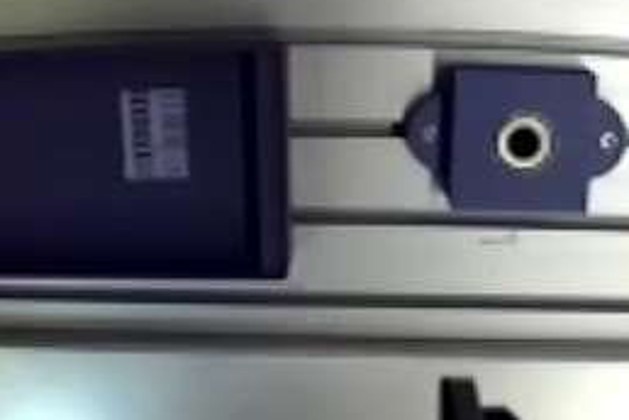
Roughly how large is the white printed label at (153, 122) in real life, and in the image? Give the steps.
Real size ≈ 5.0 cm
Edges: (152, 89), (156, 179)
Size in pixels = √((156 - 152)² + (179 - 89)²) = 90 px
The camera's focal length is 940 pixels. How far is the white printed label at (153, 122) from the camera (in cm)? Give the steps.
Depth = focal length · real size / size in pixels = 940 · 5.0 / 90 = 52.2 cm
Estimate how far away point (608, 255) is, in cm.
52.7
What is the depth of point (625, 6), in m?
0.473
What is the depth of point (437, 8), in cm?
47.6
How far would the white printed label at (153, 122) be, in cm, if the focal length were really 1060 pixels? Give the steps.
Depth = focal length · real size / size in pixels = 1060 · 5.0 / 90 = 58.9 cm
